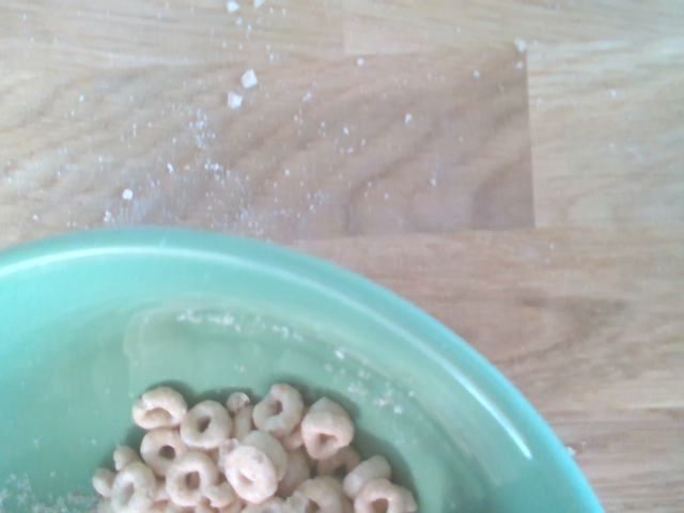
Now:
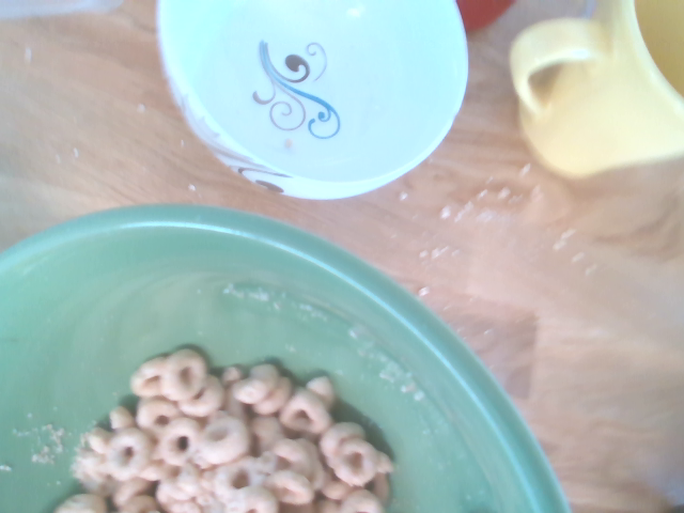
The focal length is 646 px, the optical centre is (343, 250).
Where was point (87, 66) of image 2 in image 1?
out of view
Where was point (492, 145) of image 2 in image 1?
out of view
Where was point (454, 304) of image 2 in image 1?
[328, 79]
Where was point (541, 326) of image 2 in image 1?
[533, 70]
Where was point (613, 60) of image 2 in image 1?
out of view
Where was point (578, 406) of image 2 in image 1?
[656, 212]
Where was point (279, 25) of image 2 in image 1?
out of view
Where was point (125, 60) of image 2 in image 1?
out of view
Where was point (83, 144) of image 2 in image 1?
out of view
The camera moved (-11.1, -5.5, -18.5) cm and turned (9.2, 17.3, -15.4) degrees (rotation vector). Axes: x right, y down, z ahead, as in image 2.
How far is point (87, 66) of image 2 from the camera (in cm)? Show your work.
Match in image 1: out of view, so can't triangulate
Depth by eye: about 32.1 cm
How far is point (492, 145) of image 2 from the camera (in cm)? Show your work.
Match in image 1: out of view, so can't triangulate
Depth by eye: about 38.0 cm
